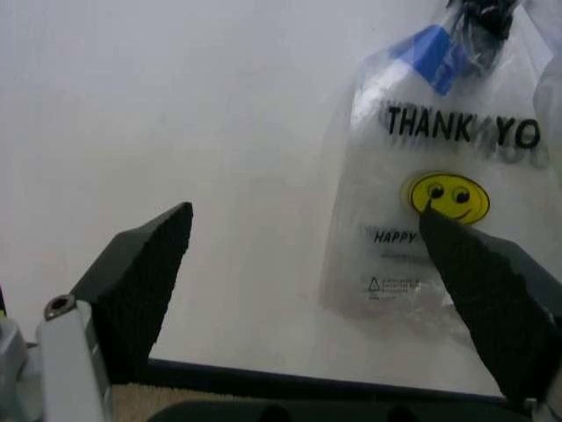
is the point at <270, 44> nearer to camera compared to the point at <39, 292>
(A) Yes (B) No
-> (A)
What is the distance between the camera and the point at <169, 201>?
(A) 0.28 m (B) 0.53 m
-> (B)
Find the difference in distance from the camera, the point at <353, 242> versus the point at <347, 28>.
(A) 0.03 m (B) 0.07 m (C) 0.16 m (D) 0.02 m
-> (B)
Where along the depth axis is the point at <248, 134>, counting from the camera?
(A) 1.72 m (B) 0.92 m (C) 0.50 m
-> (C)
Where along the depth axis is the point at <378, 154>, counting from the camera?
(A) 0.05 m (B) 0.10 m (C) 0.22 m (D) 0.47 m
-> (D)
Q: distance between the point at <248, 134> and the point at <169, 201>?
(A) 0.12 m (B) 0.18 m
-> (B)
